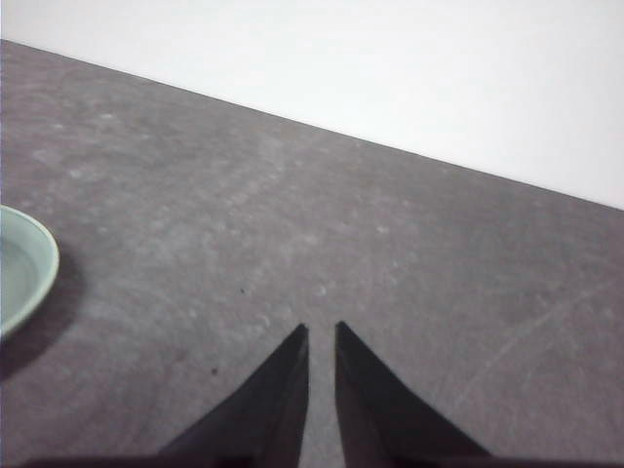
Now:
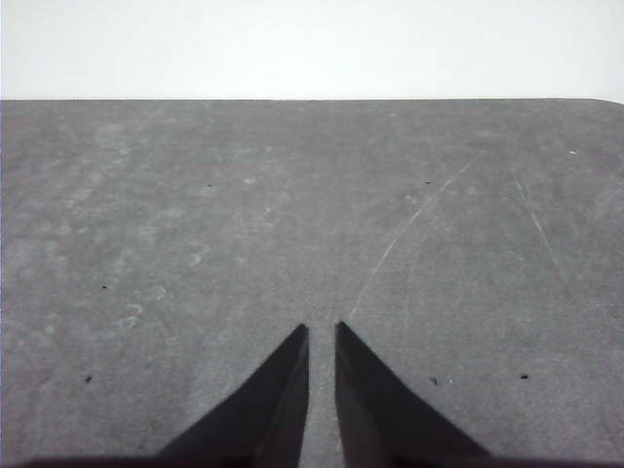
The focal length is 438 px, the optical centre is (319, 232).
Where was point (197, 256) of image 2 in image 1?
[323, 289]
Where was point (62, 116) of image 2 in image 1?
[236, 121]
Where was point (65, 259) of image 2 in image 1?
[216, 254]
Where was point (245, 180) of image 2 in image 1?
[378, 228]
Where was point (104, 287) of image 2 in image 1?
[242, 290]
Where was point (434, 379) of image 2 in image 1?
out of view
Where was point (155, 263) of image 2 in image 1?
[287, 283]
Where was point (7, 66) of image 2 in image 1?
[204, 66]
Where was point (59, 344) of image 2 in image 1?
[198, 330]
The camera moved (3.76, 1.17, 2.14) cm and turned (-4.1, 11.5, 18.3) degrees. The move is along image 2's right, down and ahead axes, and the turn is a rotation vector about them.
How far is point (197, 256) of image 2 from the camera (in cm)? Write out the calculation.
Match in image 1: (323, 289)
Lens distortion: small
Without the rotation = (323, 289) rotated by (4.1, -11.5, -18.3) degrees = (249, 268)
Parallax in x = 249 - 197 = 52 px
Pixels from centre = 249 - 319 = -70 px
Depth = (focal length * move right - pixels from centre * move ahead) / parallax = (438 * 3.76 - (-70) * 2.14) / 52 = (1646.88 - (-149.8)) / 52 = 1796.68 / 52 = 34.6 cm
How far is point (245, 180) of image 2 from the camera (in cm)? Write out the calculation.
Match in image 1: (378, 228)
Lens distortion: small
Without the rotation = (378, 228) rotated by (4.1, -11.5, -18.3) degrees = (282, 193)
Parallax in x = 282 - 245 = 37 px
Pixels from centre = 282 - 319 = -37 px
Depth = (focal length * move right - pixels from centre * move ahead) / parallax = (438 * 3.76 - (-37) * 2.14) / 37 = (1646.88 - (-79.18)) / 37 = 1726.06 / 37 = 46.7 cm
